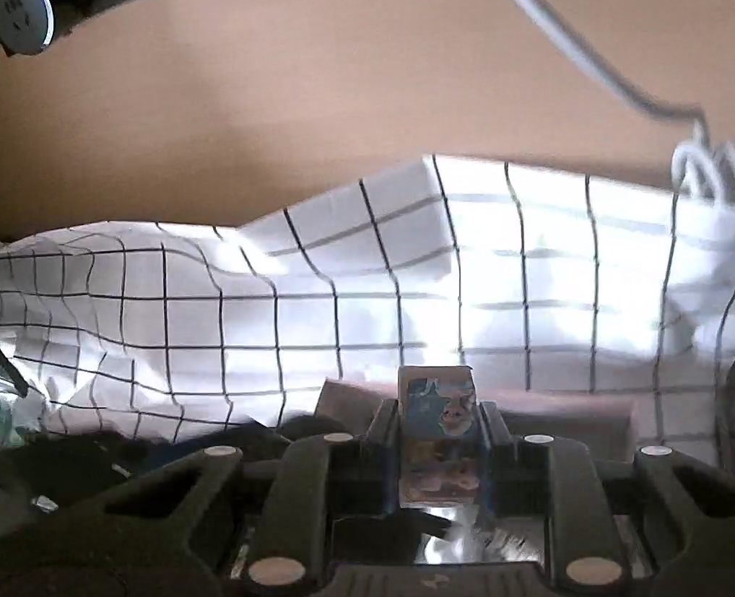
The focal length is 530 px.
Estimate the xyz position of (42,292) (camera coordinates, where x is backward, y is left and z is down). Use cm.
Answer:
(-49.9, 34.8, -0.5)

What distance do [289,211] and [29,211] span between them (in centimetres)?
30.2

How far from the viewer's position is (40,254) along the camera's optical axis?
0.466 meters

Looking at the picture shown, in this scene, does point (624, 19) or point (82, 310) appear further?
point (82, 310)

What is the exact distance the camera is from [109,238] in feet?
1.280

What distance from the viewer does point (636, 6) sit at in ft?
0.683

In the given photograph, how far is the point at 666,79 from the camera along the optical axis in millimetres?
229

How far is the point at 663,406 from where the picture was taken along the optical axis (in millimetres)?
327

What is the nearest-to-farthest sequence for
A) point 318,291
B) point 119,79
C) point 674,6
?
point 674,6
point 119,79
point 318,291

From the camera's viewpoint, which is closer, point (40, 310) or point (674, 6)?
point (674, 6)

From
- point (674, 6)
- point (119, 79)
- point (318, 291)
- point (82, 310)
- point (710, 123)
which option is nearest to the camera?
point (674, 6)

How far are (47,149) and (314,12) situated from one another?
0.887 feet

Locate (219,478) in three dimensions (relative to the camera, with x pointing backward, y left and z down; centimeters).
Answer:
(-8.1, 2.4, 2.9)

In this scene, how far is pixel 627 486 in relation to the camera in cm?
7.9

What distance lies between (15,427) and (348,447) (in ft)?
1.614

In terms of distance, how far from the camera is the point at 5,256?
495mm

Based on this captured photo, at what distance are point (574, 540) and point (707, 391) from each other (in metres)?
0.322

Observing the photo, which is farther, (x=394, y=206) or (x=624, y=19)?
(x=394, y=206)

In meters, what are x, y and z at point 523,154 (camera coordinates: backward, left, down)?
(-0.289, -0.087, -0.082)

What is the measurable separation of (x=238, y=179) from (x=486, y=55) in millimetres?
188

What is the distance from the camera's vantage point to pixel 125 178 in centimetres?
38.3

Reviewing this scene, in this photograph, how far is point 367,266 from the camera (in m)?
0.364

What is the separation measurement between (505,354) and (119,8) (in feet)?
1.149
